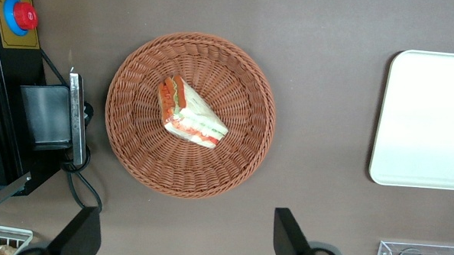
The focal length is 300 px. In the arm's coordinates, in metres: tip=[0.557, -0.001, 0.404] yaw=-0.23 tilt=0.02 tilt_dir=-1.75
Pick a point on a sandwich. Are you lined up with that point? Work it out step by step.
Sandwich: pixel (192, 115)
Where the gripper would land: (202, 115)
Offset right in the picture ≈ -0.015 m
Offset up in the picture ≈ 0.004 m
Picture right, in the arm's axes = (cos(yaw), sin(yaw)) = (cos(-0.23), sin(-0.23)) = (0.974, -0.228)
Picture up, in the arm's axes = (-sin(yaw), cos(yaw)) = (0.228, 0.974)
Move = offset right × picture right + offset up × picture up = -0.015 × (0.974, -0.228) + 0.004 × (0.228, 0.974) = (-0.014, 0.007) m
New position = tip + move = (0.557, -0.001) + (-0.014, 0.007) = (0.543, 0.006) m
Distance to move = √((-0.014)² + 0.007²) = 0.016 m
Lined up (within 0.02 m)? 0.016 < 0.02, so yes
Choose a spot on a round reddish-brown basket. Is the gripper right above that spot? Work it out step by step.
Round reddish-brown basket: pixel (248, 151)
Where the gripper would land: (202, 115)
Offset right in the picture ≈ 0.081 m
Offset up in the picture ≈ -0.081 m
Picture right, in the arm's axes = (cos(yaw), sin(yaw)) = (cos(-0.23), sin(-0.23)) = (0.974, -0.228)
Picture up, in the arm's axes = (-sin(yaw), cos(yaw)) = (0.228, 0.974)
Move = offset right × picture right + offset up × picture up = 0.081 × (0.974, -0.228) + (-0.081) × (0.228, 0.974) = (0.060, -0.097) m
New position = tip + move = (0.557, -0.001) + (0.060, -0.097) = (0.617, -0.098) m
Distance to move = √(0.060² + (-0.097)²) = 0.114 m
Lined up (within 0.02 m)? 0.114 ≥ 0.02, so no
